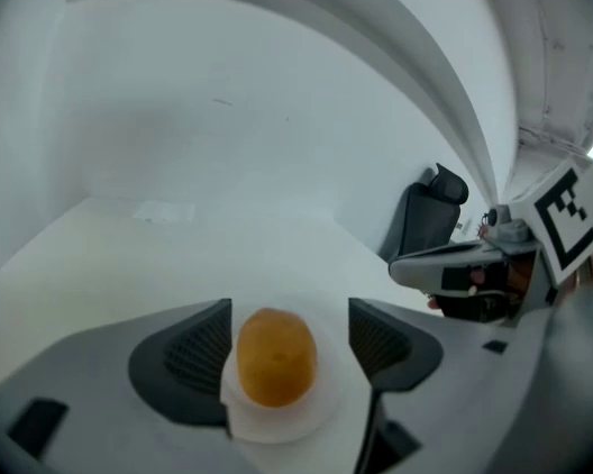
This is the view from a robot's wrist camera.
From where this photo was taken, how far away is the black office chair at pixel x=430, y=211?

786 millimeters, roughly.

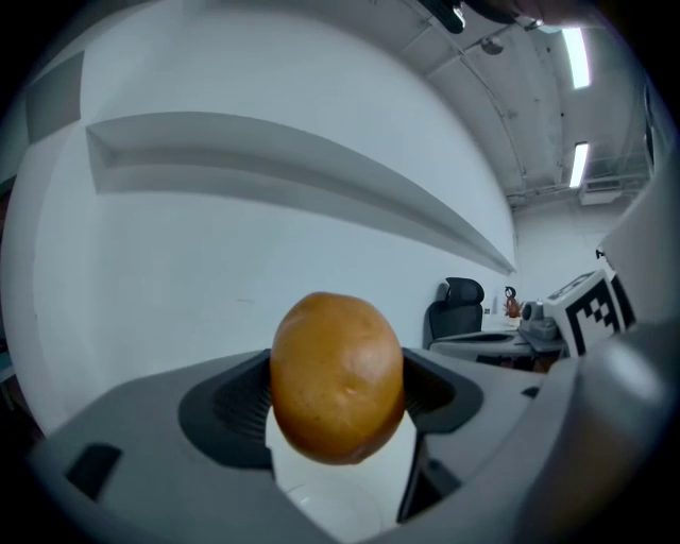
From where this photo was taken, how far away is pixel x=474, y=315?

872 millimeters, roughly.

